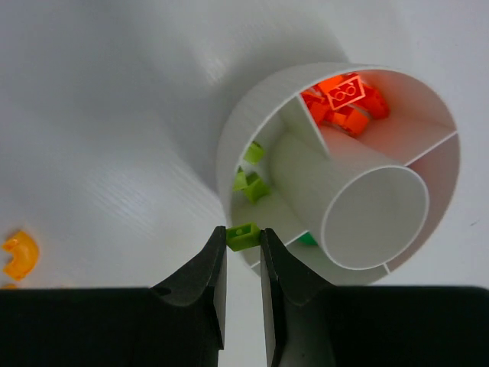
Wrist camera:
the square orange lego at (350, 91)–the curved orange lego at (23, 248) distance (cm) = 28.0
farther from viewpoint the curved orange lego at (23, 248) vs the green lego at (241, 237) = curved orange lego
